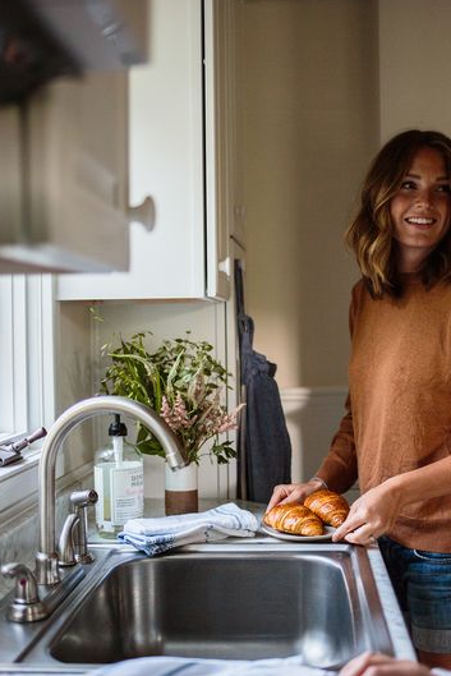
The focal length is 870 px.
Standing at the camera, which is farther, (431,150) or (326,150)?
(326,150)

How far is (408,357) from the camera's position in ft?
5.92

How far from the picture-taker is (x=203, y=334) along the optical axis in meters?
2.26

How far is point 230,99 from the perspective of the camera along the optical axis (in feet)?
7.38

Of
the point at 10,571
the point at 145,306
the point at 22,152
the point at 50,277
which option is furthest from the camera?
the point at 145,306

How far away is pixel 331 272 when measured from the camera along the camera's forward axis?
2996 millimetres

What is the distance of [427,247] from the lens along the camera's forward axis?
187cm

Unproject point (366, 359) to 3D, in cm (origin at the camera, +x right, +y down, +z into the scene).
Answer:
(31, 5, 193)

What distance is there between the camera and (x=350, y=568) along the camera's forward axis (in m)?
1.50

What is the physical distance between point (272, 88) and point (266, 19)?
0.23 m

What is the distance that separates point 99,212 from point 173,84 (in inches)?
46.3

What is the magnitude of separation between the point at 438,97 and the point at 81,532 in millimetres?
1724

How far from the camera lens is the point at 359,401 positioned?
1.94m

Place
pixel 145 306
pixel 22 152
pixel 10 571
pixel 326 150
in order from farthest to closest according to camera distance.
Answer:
pixel 326 150
pixel 145 306
pixel 10 571
pixel 22 152

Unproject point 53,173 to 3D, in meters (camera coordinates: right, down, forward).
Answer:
(-0.10, -0.09, 0.50)

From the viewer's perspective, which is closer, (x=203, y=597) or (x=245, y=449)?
(x=203, y=597)

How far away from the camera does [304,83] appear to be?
3.00m

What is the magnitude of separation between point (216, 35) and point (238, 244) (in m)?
0.68

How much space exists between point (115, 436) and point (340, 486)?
0.59 meters

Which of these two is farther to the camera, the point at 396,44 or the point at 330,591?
the point at 396,44

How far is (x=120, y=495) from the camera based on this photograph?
176cm

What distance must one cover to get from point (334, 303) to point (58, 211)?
8.30ft

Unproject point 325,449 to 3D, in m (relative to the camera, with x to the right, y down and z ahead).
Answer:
(0.34, 0.38, 2.96)
